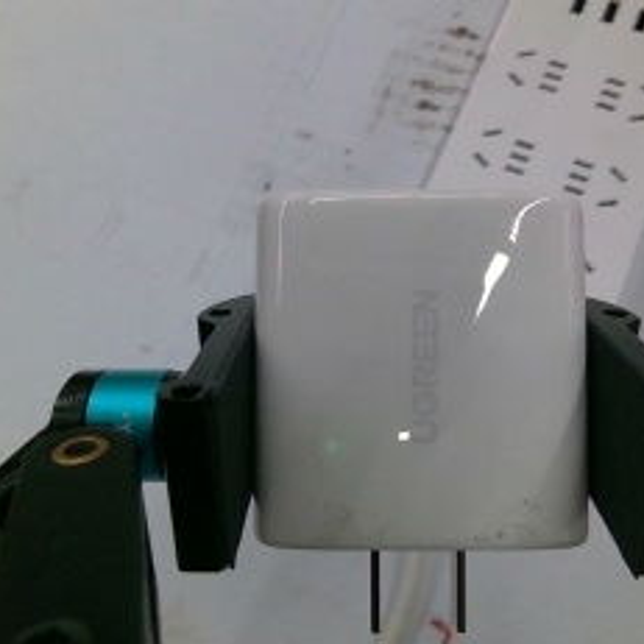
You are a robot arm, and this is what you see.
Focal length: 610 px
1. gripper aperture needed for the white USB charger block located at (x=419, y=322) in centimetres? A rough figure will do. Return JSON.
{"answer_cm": 5}
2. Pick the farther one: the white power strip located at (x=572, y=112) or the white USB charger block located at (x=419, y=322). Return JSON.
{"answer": "white power strip"}
